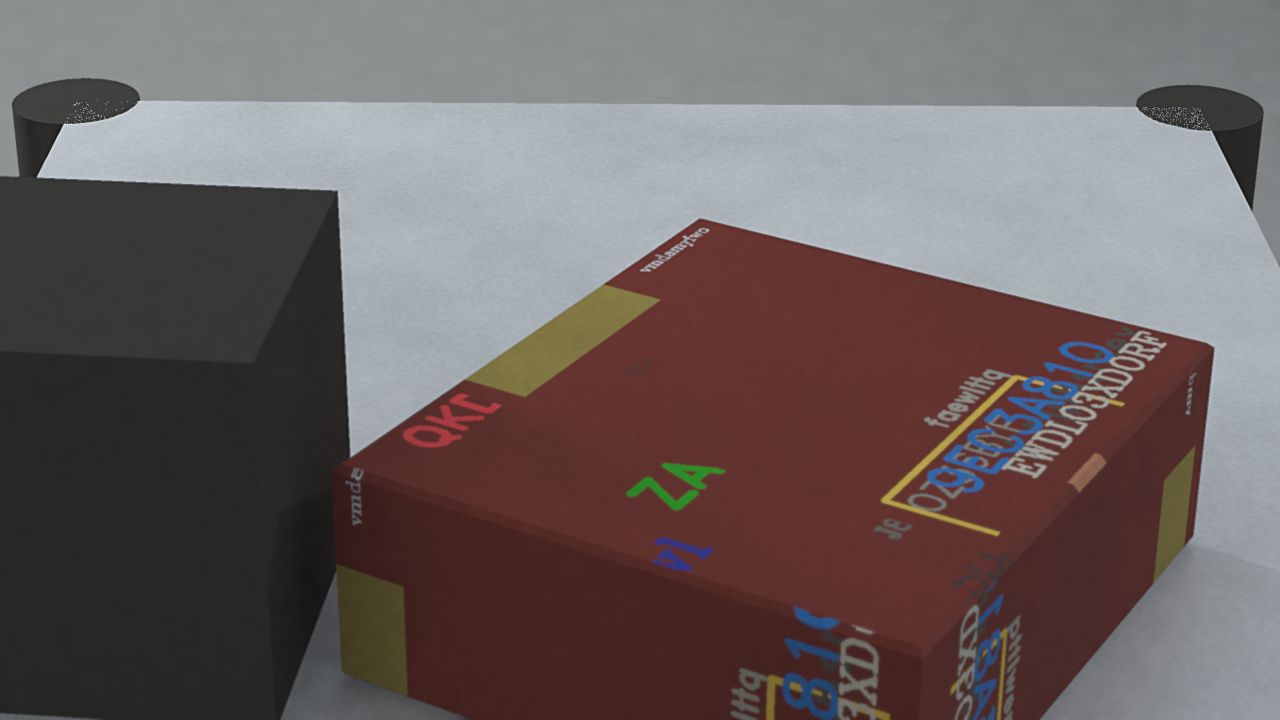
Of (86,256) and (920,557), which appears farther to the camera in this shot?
(86,256)

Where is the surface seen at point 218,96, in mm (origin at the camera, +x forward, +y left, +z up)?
(3398, 526, 329)

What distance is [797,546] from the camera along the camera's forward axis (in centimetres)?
28.3

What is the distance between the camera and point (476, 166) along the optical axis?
17.54 inches

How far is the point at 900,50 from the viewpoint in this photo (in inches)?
140.14

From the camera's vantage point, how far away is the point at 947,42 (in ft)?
11.771

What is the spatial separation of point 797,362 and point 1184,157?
15.2 cm

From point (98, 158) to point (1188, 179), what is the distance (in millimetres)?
178

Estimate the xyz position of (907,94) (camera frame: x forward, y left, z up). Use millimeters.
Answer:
(3418, -336, 333)

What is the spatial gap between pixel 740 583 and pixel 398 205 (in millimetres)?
169

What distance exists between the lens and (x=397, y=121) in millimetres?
463

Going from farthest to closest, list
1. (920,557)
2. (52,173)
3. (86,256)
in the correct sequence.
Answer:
1. (52,173)
2. (86,256)
3. (920,557)

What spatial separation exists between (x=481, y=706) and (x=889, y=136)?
18.5 centimetres

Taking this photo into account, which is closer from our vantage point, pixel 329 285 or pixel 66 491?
pixel 66 491

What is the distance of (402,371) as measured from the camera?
37.9cm

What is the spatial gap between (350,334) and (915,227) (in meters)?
0.093

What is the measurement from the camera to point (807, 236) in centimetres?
42.1

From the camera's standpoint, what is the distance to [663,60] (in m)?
3.521

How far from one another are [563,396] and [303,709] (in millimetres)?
46

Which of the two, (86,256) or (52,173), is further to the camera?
(52,173)

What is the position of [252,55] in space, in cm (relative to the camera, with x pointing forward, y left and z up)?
(352.9, 50.2, 39.5)

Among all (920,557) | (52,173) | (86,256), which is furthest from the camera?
(52,173)

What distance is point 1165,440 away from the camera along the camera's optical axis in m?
0.318
